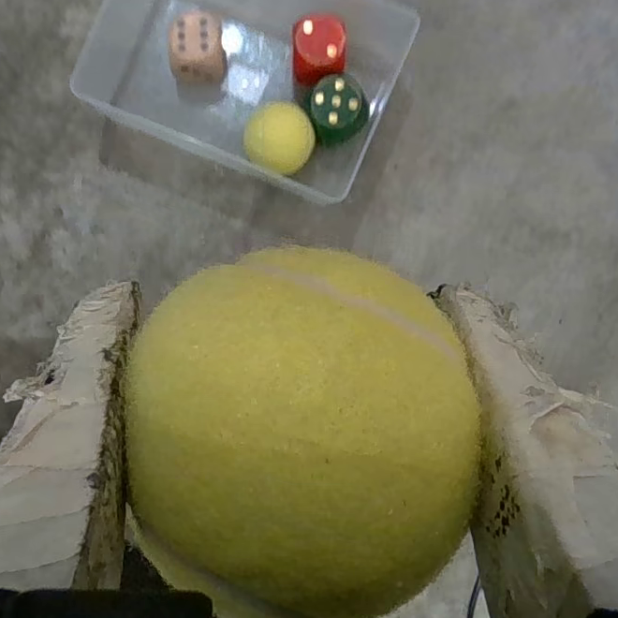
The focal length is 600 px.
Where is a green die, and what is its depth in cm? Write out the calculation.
Location: (336, 109)
Edge pixels: (326, 76), (348, 138)
Apparent span = √((348 - 326)² + (138 - 76)²) = 66 px
Real span ≈ 5.7 cm
Depth = focal length · real span / apparent span = 600 · 5.7 / 66 = 51.8 cm
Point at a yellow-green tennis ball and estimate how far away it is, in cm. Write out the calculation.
Location: (278, 132)
Edge pixels: (266, 168), (294, 104)
Apparent span = √((294 - 266)² + (168 - 104)²) = 70 px
Real span ≈ 6.0 cm
Depth = focal length · real span / apparent span = 600 · 6.0 / 70 = 51.4 cm
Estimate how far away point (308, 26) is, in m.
0.528
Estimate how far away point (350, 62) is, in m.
0.558
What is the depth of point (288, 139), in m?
0.528
